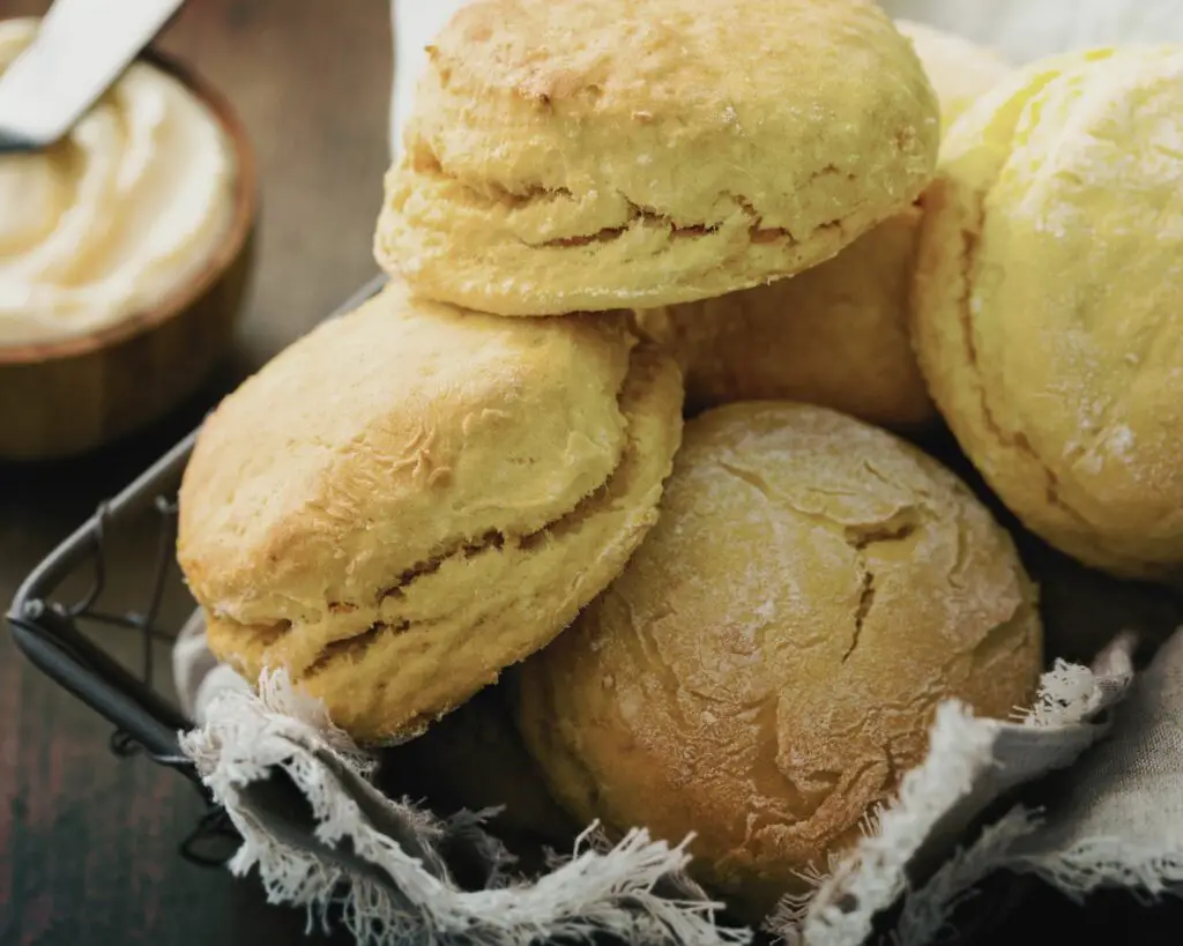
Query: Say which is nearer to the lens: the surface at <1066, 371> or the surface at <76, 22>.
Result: surface at <1066, 371>
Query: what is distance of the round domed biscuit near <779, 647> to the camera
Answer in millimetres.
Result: 237
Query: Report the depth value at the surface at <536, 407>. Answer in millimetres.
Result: 227
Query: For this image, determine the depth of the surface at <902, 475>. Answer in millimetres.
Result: 251
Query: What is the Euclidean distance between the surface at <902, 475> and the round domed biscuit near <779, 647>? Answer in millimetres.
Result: 32
